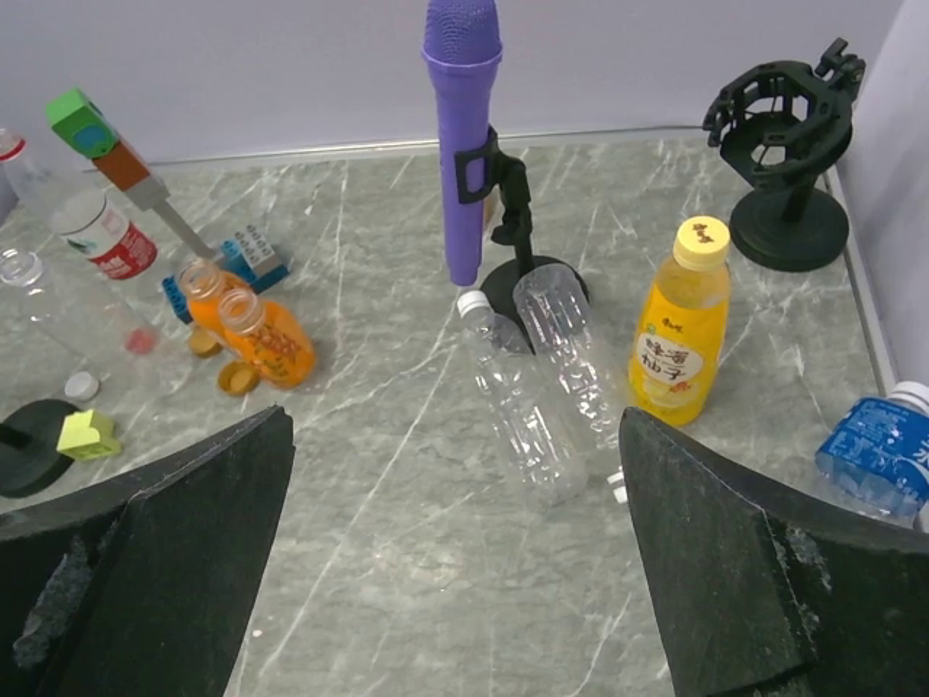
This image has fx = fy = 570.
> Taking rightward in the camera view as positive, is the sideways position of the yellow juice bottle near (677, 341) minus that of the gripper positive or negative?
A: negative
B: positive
B
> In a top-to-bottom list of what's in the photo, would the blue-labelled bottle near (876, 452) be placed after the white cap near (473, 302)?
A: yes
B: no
A
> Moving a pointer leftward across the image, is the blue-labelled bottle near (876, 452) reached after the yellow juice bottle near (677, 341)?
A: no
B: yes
A
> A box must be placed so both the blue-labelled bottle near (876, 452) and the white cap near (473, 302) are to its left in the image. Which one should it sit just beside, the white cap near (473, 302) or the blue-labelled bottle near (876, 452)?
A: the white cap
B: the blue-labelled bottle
B
